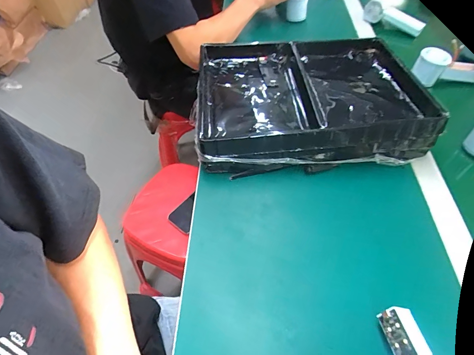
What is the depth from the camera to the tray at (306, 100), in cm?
55.1
